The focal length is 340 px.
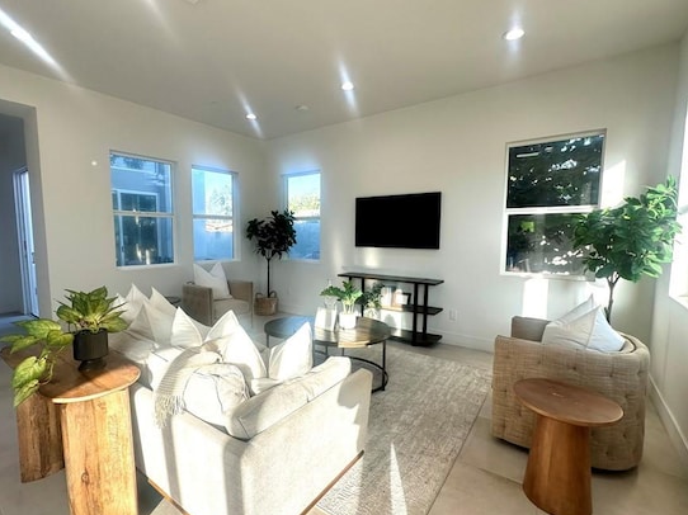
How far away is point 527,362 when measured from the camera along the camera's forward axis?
2.14 metres

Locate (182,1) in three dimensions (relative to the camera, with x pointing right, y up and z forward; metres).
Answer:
(-1.15, 1.80, 2.34)

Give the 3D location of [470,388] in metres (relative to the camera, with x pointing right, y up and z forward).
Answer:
(1.11, -1.18, 3.05)

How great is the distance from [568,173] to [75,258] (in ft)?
17.8

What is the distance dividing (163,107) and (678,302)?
5529 millimetres

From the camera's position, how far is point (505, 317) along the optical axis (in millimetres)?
3943

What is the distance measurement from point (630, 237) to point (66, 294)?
5316mm

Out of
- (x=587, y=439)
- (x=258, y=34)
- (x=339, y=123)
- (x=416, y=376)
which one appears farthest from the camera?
(x=339, y=123)

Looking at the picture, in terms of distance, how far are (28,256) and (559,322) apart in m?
7.20

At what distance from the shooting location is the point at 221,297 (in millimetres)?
4483

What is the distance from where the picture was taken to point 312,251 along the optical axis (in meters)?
5.57

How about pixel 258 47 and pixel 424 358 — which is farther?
pixel 424 358

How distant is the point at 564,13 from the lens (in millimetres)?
2634

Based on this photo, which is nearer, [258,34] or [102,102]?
[258,34]

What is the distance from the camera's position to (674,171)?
9.78 ft

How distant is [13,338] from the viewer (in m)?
1.31

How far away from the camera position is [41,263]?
3633 mm

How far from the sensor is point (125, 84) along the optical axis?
141 inches

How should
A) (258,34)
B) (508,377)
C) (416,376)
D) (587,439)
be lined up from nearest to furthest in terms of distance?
(587,439) → (508,377) → (258,34) → (416,376)

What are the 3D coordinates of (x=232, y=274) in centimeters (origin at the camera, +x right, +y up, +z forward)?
(-189, -30, 554)

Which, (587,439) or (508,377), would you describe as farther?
(508,377)

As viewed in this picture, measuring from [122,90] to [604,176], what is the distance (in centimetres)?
519

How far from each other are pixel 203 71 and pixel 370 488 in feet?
12.5
